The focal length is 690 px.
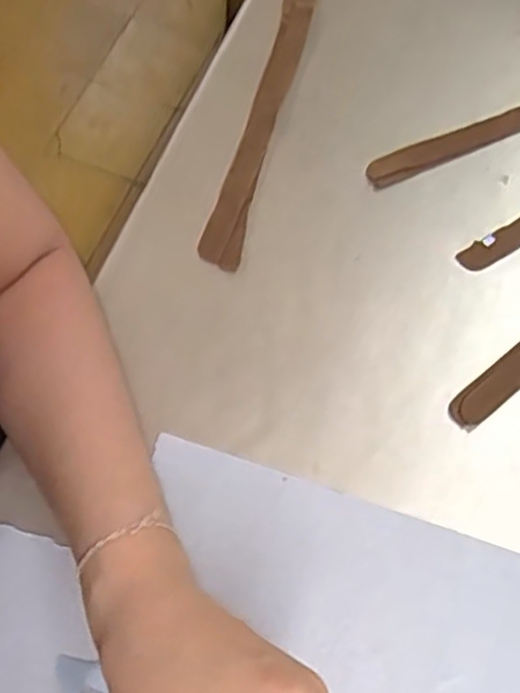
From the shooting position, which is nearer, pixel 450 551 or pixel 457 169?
pixel 450 551

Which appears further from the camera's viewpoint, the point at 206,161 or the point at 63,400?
the point at 206,161

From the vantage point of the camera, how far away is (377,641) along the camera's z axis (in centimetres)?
36.0

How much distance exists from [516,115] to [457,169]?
68 millimetres

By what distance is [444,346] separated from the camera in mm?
429

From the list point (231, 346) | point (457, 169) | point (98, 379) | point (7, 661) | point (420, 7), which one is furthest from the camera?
point (420, 7)

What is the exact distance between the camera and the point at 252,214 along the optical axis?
47.6 centimetres

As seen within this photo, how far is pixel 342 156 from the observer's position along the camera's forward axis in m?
0.492

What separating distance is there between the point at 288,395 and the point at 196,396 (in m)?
0.056

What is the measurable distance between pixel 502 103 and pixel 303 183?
158 mm

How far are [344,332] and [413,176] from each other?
0.432ft

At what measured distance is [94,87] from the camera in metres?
1.457

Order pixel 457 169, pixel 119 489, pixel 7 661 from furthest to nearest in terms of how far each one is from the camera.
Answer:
pixel 457 169, pixel 7 661, pixel 119 489

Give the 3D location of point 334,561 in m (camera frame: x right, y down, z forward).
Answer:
(0.042, 0.119, 0.375)

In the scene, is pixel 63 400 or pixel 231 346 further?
pixel 231 346

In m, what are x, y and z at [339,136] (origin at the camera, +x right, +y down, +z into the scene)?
(0.057, -0.149, 0.500)

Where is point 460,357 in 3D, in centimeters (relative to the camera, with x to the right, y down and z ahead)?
(12.5, 0.7, 42.5)

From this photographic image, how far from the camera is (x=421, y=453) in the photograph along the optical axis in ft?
1.333

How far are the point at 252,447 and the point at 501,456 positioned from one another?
0.149 m

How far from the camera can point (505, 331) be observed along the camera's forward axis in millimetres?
432

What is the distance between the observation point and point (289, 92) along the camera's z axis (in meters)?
0.522

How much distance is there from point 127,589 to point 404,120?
1.252 ft

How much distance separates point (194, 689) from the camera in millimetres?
224
